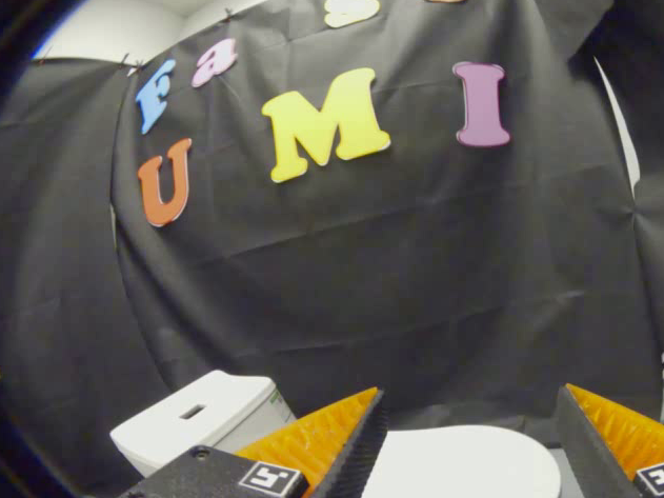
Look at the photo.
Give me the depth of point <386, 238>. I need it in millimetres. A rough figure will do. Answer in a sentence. Relative to the camera, point <386, 238> sits at a depth of 984 millimeters.
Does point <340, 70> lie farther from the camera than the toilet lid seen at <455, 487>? yes
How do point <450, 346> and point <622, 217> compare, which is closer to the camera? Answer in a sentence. Of point <450, 346> and point <622, 217>, nearest the camera position is point <622, 217>.
